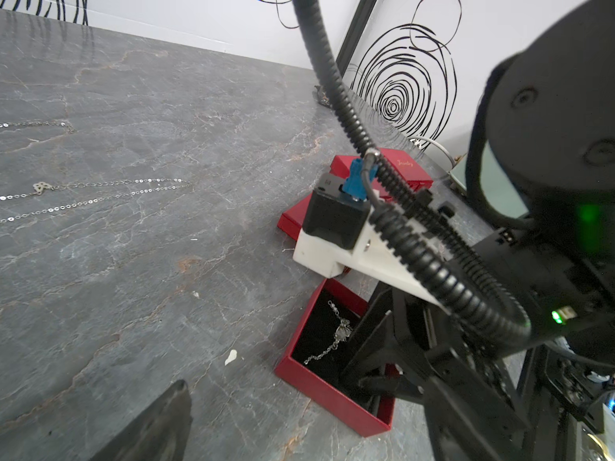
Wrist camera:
Prompt: How big is the sideways gap from the hand to the red box at (368,425), and which way (m)?
Response: 0.043 m to the right

Prompt: How far should the fingers shift up or down, in the wrist frame, to be in line with the red box at (368,425) (m)?
Response: 0.104 m down

Prompt: How far should the end effector advance along its axis to be level with the red box at (368,425) (m)?
Response: 0.047 m

